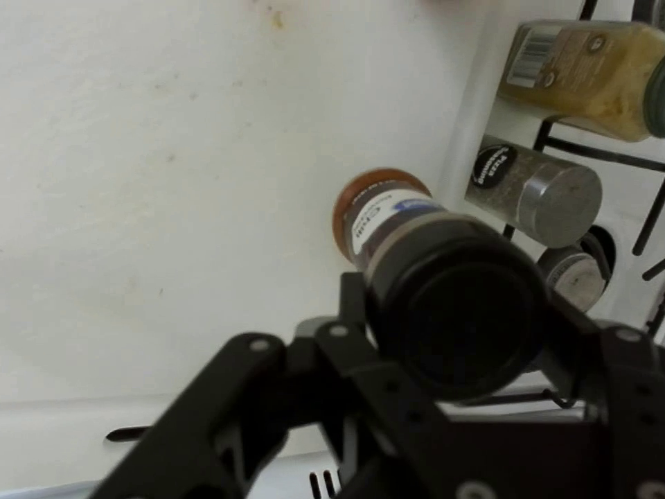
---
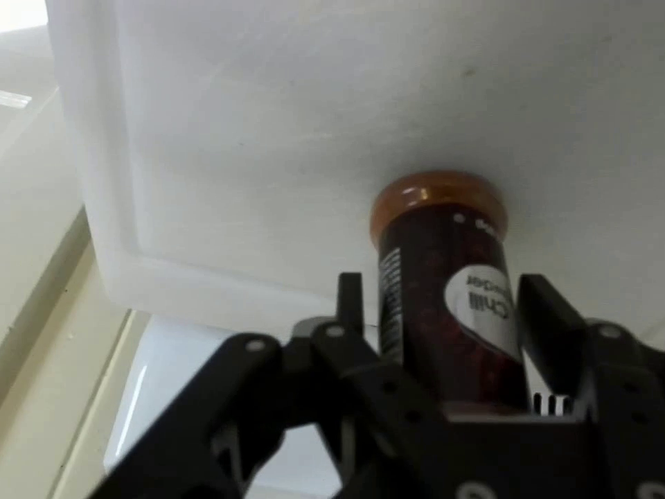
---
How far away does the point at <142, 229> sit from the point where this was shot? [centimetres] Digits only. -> 22.2
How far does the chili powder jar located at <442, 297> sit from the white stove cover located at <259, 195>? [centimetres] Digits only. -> 8.4
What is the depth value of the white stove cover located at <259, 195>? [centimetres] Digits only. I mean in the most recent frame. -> 19.7
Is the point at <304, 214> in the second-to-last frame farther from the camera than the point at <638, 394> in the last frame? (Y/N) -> Y
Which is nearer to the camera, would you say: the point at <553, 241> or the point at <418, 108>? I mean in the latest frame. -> point at <418, 108>
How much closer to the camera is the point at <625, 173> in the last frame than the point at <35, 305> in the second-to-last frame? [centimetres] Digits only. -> 5.9
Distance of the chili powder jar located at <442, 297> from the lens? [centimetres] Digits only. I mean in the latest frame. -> 15.0
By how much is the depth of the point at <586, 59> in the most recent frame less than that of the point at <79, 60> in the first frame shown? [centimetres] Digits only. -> 5.7
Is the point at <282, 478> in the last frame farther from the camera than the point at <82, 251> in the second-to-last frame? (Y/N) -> Y
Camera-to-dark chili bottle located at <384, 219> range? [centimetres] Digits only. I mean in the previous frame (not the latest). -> 17.4
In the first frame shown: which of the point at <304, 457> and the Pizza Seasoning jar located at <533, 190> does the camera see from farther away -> point at <304, 457>
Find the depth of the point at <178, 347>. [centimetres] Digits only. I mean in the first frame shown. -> 26.3
